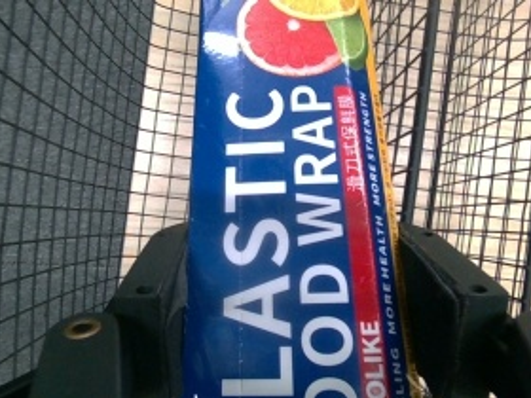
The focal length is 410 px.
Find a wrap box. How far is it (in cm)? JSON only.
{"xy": [294, 247], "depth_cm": 8.4}
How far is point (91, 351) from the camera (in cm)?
6.2
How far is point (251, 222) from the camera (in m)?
0.086
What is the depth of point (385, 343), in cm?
7.8
